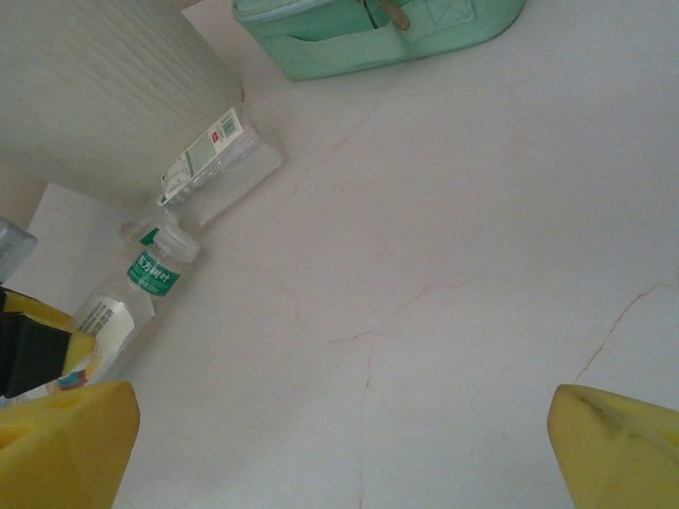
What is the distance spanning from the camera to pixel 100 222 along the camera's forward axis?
0.557 metres

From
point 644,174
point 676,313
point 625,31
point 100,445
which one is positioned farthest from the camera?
point 625,31

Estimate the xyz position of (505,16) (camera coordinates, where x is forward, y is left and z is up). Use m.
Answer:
(0.317, -0.129, 0.183)

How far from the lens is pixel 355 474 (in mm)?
265

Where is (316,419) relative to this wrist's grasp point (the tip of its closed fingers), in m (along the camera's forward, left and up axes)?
(0.199, 0.016, -0.082)

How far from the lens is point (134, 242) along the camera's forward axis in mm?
427

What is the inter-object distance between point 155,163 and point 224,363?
20.8 cm

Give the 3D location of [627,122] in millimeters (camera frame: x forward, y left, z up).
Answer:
(257, -181, 82)

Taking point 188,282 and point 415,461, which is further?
point 188,282

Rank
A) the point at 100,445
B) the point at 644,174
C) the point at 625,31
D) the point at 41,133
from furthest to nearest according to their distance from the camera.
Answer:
the point at 41,133, the point at 625,31, the point at 644,174, the point at 100,445

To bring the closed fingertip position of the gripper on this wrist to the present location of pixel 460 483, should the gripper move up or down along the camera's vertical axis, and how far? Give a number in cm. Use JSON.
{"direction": "down", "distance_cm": 9.5}

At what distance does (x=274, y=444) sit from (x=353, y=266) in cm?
14.4

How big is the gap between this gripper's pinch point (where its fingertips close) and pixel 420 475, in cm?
18.6

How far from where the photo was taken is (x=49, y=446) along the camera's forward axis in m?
0.068

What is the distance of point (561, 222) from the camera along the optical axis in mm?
256

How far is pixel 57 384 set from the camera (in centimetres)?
34.2

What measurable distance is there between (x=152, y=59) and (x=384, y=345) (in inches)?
12.75

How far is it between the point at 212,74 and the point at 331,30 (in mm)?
159

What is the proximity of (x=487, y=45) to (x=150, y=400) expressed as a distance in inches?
16.86

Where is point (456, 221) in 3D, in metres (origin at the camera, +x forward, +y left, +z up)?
(0.293, -0.084, 0.024)

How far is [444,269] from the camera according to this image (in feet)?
0.933

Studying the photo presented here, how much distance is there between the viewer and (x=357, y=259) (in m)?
0.324

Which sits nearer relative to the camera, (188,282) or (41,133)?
(41,133)

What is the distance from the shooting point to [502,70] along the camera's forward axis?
31.7 centimetres

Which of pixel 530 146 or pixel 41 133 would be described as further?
pixel 41 133

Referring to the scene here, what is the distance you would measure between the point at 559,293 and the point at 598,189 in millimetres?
69

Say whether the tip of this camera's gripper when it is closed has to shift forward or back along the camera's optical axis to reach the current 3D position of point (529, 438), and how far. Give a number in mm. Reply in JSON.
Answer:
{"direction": "forward", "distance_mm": 131}
